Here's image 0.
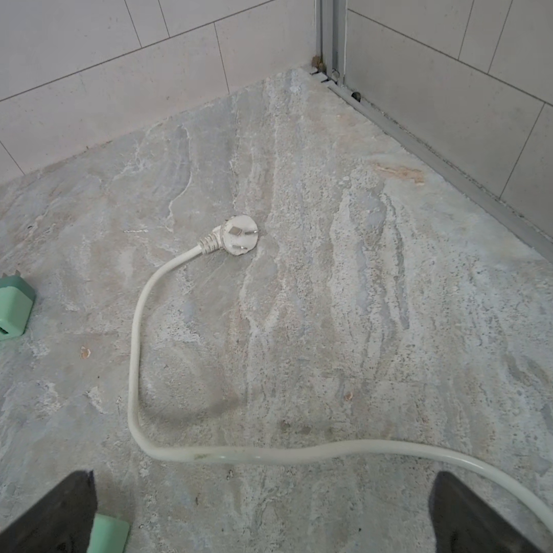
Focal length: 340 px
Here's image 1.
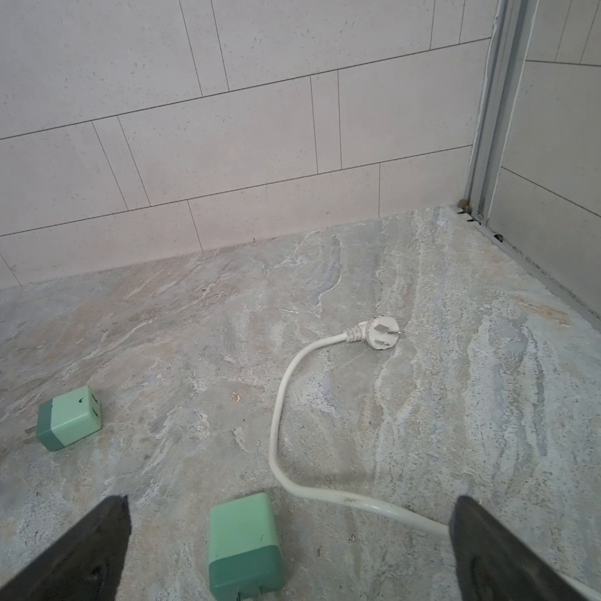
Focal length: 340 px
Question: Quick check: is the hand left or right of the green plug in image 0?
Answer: right

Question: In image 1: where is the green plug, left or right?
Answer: left

